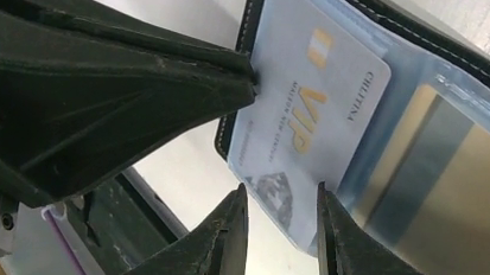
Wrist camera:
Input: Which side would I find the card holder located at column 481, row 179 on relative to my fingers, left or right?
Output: It's right for the card holder located at column 481, row 179.
